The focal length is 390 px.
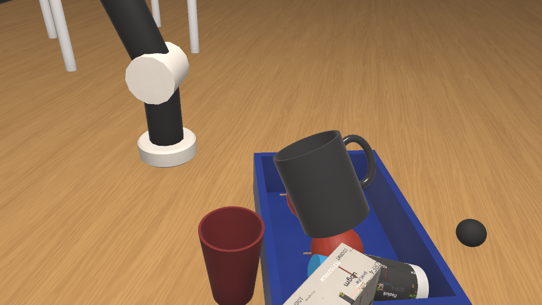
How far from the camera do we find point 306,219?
0.470 metres

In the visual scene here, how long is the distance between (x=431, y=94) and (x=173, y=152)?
28.47 inches

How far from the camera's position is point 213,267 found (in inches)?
16.74

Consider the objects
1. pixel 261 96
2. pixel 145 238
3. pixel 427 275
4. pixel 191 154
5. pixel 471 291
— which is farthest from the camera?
pixel 261 96

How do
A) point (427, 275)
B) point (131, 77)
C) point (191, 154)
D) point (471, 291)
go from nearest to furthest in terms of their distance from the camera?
point (427, 275)
point (471, 291)
point (131, 77)
point (191, 154)

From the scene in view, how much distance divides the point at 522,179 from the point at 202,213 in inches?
22.91

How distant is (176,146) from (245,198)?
17.1cm

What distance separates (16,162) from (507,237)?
836mm

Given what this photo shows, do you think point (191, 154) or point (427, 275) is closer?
point (427, 275)

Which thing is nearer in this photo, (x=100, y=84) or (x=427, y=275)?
(x=427, y=275)

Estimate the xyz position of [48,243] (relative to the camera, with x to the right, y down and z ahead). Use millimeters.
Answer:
(-310, 127, 544)

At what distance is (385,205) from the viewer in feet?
1.891

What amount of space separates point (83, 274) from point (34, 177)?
0.876 feet

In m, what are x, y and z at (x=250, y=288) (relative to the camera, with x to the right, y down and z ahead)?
(-0.024, 0.159, 0.456)

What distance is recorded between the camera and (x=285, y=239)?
1.843 feet

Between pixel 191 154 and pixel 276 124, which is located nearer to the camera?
pixel 191 154

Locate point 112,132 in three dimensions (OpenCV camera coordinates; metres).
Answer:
(-0.331, -0.041, 0.817)

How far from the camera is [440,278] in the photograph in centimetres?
42.9

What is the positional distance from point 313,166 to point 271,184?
215 mm

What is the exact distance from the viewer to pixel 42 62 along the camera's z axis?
1168mm

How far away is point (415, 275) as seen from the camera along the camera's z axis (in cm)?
43.5

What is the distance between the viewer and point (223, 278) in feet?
1.406

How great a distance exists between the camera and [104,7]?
599 mm
